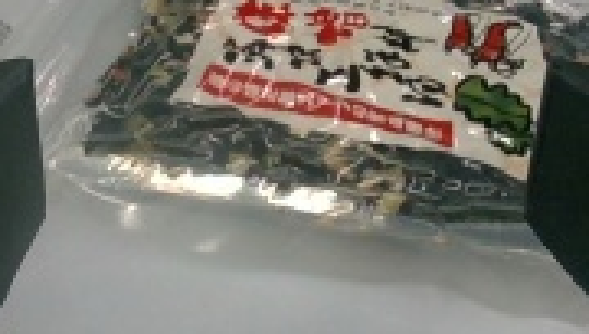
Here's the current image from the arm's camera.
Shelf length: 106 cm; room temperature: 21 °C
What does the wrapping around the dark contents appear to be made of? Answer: It seems to be made of clear, shiny plastic.
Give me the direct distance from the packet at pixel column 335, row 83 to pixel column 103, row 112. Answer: 73 millimetres
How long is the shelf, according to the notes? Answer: 106 cm
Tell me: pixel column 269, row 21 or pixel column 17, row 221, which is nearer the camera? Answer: Pixel column 17, row 221
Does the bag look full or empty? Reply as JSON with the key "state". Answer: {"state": "full"}
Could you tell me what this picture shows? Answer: A clear plastic packet of dark, dried-looking food with a printed Japanese-style label lies on a pale surface between two dark gripper jaws.
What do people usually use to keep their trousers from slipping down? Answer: A belt
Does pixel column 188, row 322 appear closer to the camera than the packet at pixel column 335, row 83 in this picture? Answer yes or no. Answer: Yes
